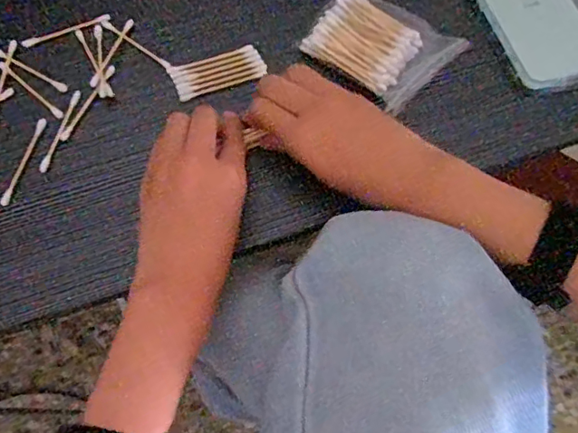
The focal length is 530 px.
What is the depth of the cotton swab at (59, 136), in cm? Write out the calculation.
Edge pixels: (78, 91), (41, 173)
Real size ≈ 6.6 cm
Size in the image = √((78 - 41)² + (173 - 91)²) = 90 px
Depth = focal length × real size / size in the image = 530 × 6.6 / 90 = 38.9 cm
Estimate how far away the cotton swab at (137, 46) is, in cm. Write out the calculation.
Edge pixels: (102, 20), (170, 69)
Real size ≈ 6.6 cm
Size in the image = √((170 - 102)² + (69 - 20)²) = 84 px
Depth = focal length × real size / size in the image = 530 × 6.6 / 84 = 41.6 cm
